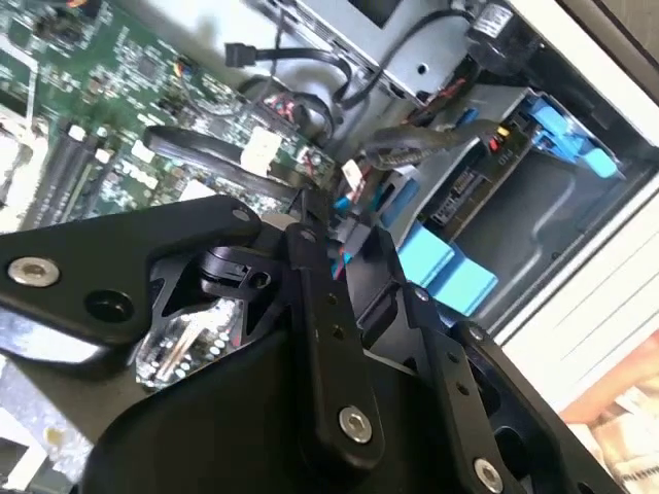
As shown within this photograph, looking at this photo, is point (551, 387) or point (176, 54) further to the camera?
point (551, 387)

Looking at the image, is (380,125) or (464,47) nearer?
(464,47)

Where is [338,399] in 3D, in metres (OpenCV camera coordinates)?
(0.002, 0.025, 0.066)

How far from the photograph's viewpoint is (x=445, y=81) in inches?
8.52

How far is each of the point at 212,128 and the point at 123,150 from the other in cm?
6.8

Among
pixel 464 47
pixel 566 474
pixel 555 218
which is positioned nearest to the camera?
pixel 566 474

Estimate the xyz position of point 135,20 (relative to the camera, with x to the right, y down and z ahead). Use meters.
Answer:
(-0.126, -0.148, 0.264)

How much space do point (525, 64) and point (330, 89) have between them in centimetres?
15.1

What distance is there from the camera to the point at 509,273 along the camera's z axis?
223mm

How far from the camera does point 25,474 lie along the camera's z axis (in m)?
0.280

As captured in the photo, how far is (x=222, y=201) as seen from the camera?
108 mm

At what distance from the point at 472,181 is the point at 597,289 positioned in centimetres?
29.9

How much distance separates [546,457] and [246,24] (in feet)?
0.964

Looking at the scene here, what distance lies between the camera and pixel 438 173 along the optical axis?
19.7cm

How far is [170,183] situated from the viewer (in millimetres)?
306

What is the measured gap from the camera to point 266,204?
318mm

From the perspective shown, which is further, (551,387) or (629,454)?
(629,454)

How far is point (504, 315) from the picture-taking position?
20.8 cm

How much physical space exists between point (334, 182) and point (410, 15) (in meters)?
0.133

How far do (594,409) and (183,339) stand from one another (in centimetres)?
51.9

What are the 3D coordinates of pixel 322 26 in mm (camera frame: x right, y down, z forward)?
(-3, -115, 211)

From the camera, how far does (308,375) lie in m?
0.070

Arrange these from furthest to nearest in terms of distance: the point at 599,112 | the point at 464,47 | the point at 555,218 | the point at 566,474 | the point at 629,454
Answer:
the point at 629,454
the point at 555,218
the point at 464,47
the point at 599,112
the point at 566,474
